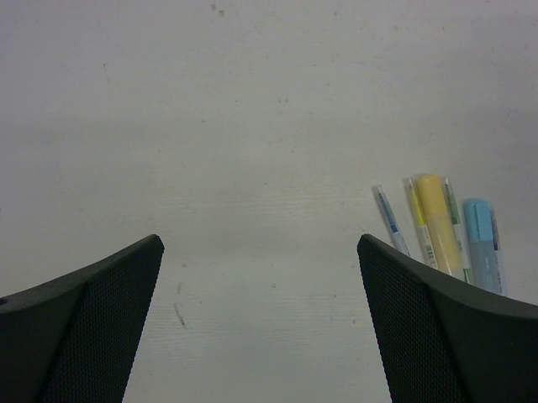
### Determine the axial distance between the fingertips and the blue marker at (482, 243). In cm, please.
Something like 11.8 centimetres.

### Which way should the end effector shift to line up with the blue marker at (482, 243), left or right?
Right for the blue marker at (482, 243).

